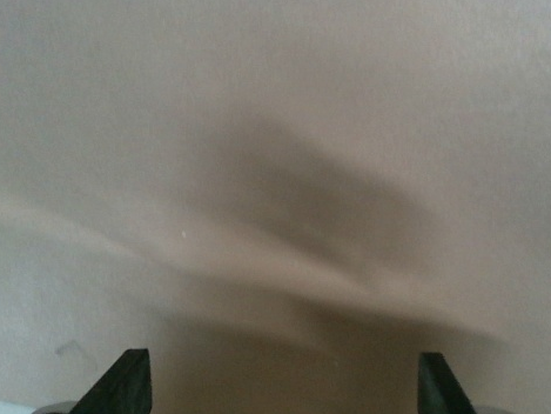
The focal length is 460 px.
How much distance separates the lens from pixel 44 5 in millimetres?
175

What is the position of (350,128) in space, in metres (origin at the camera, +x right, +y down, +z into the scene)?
(0.028, -0.029, 0.166)

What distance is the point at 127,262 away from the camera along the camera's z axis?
227 mm

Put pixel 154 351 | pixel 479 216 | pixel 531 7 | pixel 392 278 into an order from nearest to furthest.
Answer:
1. pixel 531 7
2. pixel 479 216
3. pixel 392 278
4. pixel 154 351

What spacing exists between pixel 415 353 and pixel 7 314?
0.737ft

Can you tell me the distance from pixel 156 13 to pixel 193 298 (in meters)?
0.13

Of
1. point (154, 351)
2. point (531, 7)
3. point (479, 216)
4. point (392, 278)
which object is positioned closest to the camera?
point (531, 7)

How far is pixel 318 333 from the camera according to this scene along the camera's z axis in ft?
0.71

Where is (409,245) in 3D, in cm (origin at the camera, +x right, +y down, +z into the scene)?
(5.5, 1.6, 18.2)

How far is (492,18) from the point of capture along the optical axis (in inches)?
5.40

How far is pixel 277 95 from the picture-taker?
0.17m

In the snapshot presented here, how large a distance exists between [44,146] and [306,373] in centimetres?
16.3

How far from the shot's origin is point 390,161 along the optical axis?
168mm

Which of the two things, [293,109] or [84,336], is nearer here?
[293,109]

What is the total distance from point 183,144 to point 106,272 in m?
0.09

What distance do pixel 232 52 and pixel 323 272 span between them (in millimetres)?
98

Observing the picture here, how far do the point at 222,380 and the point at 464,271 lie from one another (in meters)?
0.14

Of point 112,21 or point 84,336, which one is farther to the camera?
point 84,336

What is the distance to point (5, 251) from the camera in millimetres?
245

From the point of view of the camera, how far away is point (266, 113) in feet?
0.56

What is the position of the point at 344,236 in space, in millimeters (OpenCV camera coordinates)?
(29, 12, 188)

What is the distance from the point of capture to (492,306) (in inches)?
7.29

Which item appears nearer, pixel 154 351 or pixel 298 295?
pixel 298 295
